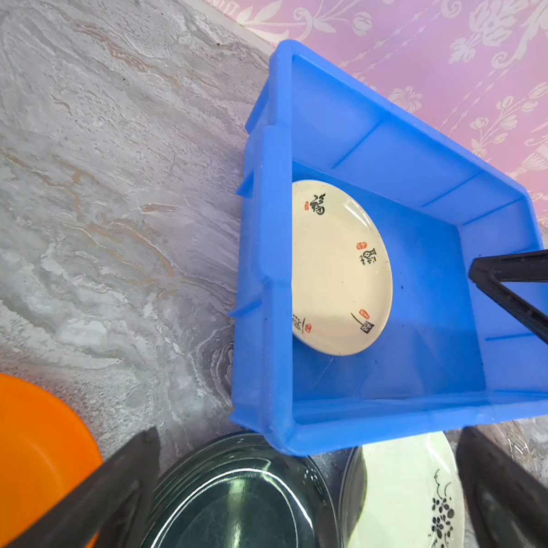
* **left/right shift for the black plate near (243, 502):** left 4.2 cm
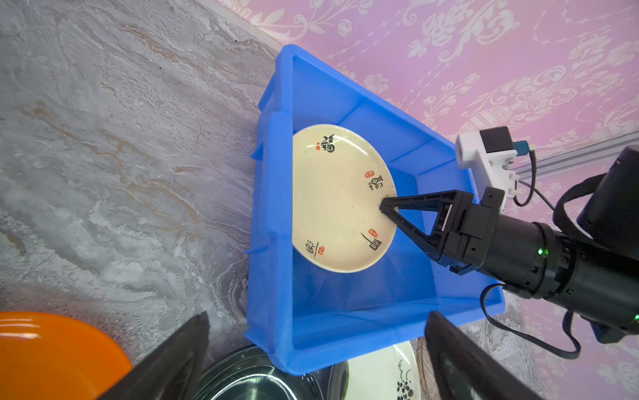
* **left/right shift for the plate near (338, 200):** right 2.4 cm
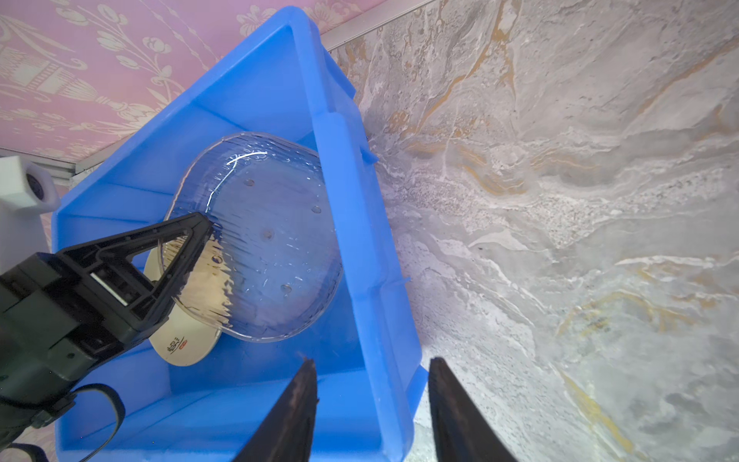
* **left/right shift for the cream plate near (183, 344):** left 22.1 cm
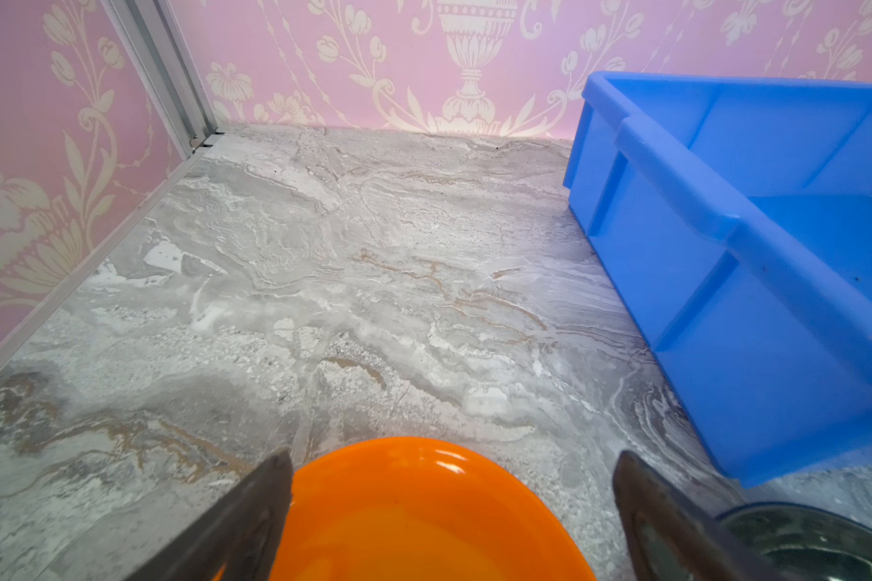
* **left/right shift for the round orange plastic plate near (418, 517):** left 1.4 cm
